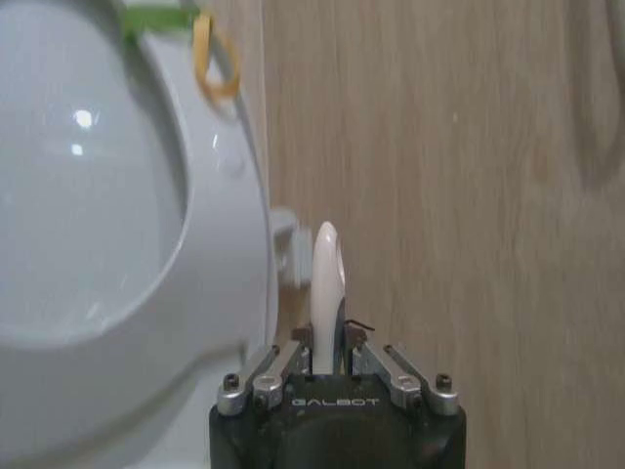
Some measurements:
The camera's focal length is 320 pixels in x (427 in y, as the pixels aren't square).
Euclidean distance the spot at pixel <396, 193> to the spot at pixel <171, 98> (m) = 0.386
the spot at pixel <307, 103> camera distance (m) = 0.747
the spot at pixel <396, 193> depth from viewpoint (m) = 0.573
the spot at pixel <158, 106> z distance from camera (m) = 0.357
shallower of the spot at pixel <45, 290> and the spot at pixel <320, 119> = spot at pixel <45, 290>
the spot at pixel <171, 98> z distance from camera (m) = 0.339
3D dist the spot at pixel <307, 103> to the spot at pixel <158, 106> (m) = 0.440
